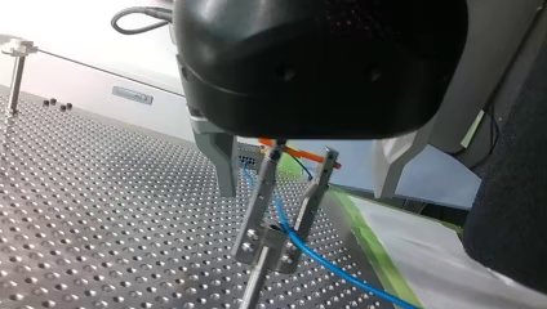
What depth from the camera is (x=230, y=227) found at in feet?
1.537

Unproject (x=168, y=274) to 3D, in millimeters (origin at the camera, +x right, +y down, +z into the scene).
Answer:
(-93, 93, 335)

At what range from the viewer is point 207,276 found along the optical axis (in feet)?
1.166

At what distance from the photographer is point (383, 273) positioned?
48.6 centimetres

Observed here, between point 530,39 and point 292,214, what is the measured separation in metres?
1.000

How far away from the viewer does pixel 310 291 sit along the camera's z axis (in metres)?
0.385

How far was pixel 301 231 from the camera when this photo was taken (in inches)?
7.23

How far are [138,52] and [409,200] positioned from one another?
0.893m

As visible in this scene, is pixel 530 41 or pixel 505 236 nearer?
pixel 505 236

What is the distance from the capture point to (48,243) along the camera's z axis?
1.060ft

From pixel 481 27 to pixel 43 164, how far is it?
1.225m

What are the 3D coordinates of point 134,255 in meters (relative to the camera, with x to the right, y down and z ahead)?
(-0.126, 0.078, 0.346)

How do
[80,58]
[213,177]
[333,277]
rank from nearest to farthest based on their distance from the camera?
[333,277] → [213,177] → [80,58]

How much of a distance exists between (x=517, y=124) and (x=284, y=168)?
47.8 centimetres

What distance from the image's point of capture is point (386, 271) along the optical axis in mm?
498

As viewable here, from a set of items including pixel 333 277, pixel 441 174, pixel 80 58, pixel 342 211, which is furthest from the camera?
pixel 80 58

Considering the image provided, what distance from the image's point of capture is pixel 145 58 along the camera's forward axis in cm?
120.4

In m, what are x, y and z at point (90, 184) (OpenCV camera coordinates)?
(-0.216, 0.021, 0.454)

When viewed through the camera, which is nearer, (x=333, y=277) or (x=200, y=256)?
(x=200, y=256)

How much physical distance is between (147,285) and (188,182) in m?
0.273

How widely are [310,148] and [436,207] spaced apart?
0.348m

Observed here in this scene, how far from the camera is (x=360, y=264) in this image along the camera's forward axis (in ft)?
1.603

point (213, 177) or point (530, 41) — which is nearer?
point (213, 177)
